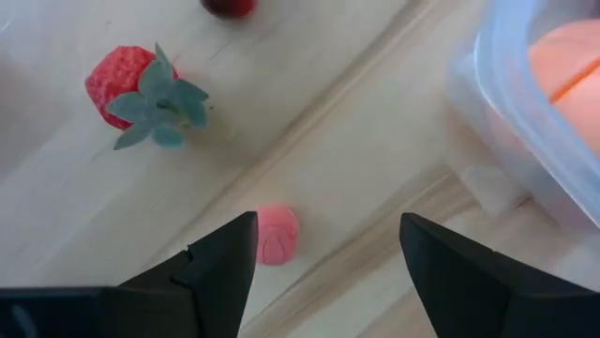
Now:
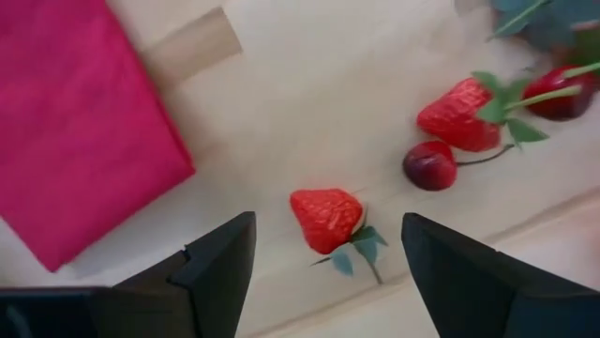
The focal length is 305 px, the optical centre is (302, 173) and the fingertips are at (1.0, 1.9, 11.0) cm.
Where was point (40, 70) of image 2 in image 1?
out of view
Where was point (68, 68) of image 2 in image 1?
out of view
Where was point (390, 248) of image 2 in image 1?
[219, 111]
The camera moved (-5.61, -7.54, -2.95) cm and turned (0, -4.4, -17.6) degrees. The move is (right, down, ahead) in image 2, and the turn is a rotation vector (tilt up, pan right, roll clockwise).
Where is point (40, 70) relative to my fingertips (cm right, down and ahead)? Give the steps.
Match in image 1: out of view, so can't triangulate
Estimated depth: about 14.5 cm
Right of the camera: about -12.6 cm
Down from the camera: about -5.0 cm
From the fingertips = (right, down, depth) - fingertips = (-12.6, -5.0, 14.5) - (1.0, 1.9, 11.0) = (-13.6, -6.9, 3.5) cm
Between the fingers? no
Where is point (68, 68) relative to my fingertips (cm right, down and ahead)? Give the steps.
Match in image 1: out of view, so can't triangulate
Estimated depth: about 14.4 cm
Right of the camera: about -11.2 cm
Down from the camera: about -5.1 cm
From the fingertips = (right, down, depth) - fingertips = (-11.2, -5.1, 14.4) - (1.0, 1.9, 11.0) = (-12.2, -7.0, 3.4) cm
Between the fingers? no
